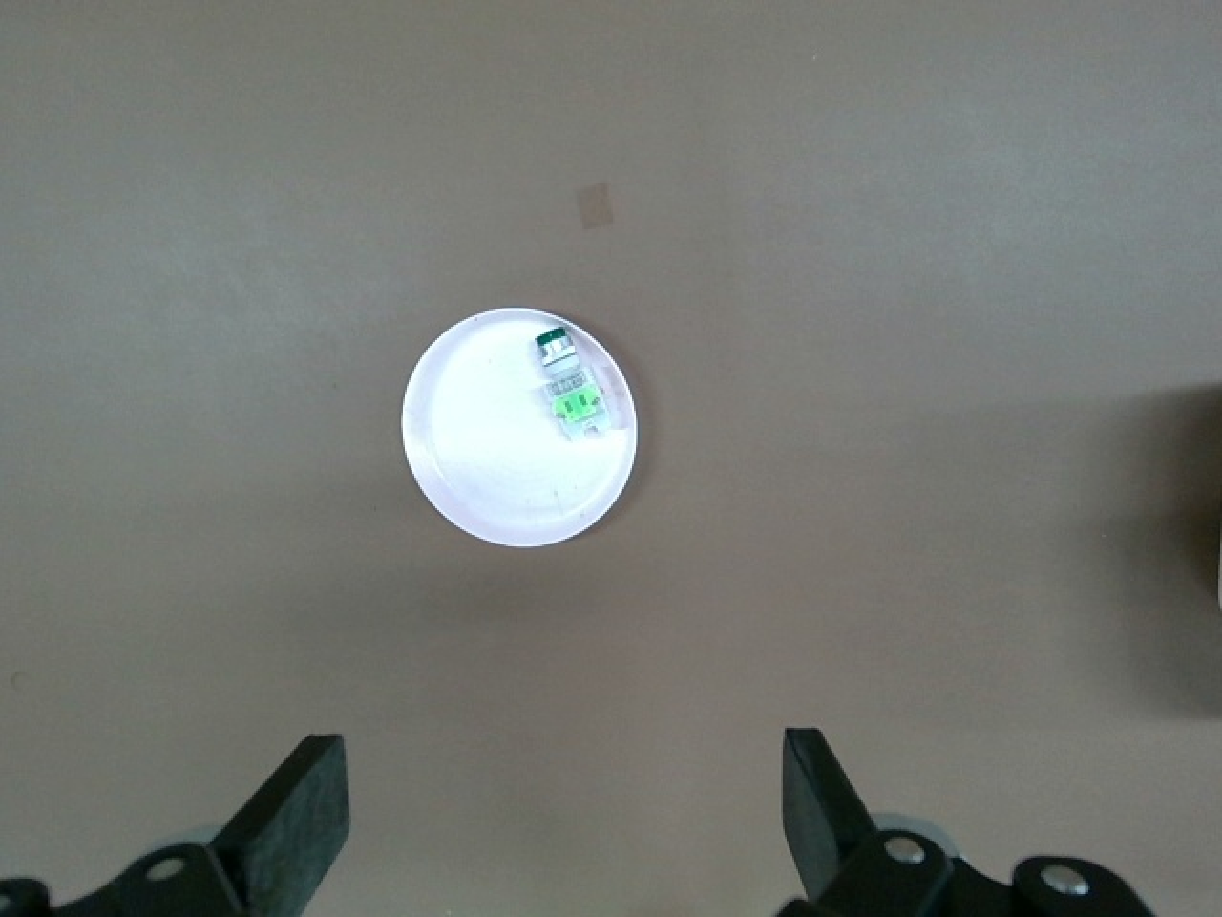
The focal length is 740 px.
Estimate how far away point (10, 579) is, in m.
0.670
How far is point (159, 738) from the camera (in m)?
0.682
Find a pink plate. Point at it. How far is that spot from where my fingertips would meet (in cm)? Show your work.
Where the fingertips would meet: at (570, 746), depth: about 16.4 cm
Pink plate: at (480, 459), depth: about 59.1 cm
Ahead = object depth - fingertip depth = 59.1 - 16.4 = 42.7 cm
Right of the fingertips: about -9.9 cm
Down from the fingertips: about -6.8 cm
Total distance = sqrt(ahead^2 + right^2 + down^2) = sqrt(42.7^2 + (-9.9)^2 + (-6.8)^2) = 44.4 cm
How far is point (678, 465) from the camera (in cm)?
57.7
